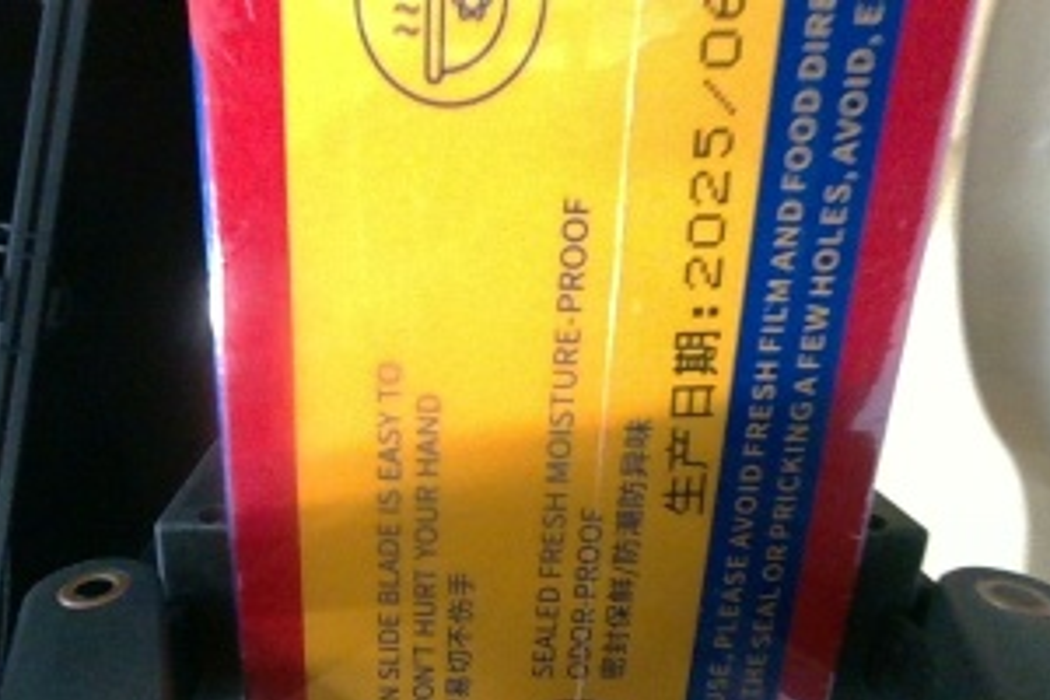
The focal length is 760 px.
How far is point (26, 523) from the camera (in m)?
0.85
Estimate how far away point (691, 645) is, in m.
0.07
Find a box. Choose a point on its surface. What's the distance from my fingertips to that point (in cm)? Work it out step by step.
Where the fingertips would meet: pixel (485, 463), depth ≈ 11.2 cm
Box: pixel (544, 404), depth ≈ 6.4 cm
Forward = object depth - fingertip depth = 6.4 - 11.2 = -4.8 cm
Right of the fingertips ≈ 0.1 cm
Down from the fingertips ≈ -0.8 cm
Straight-line distance = √(forward² + right² + down²) = √((-4.8)² + 0.1² + (-0.8)²) = 4.9 cm
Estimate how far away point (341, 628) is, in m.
0.07
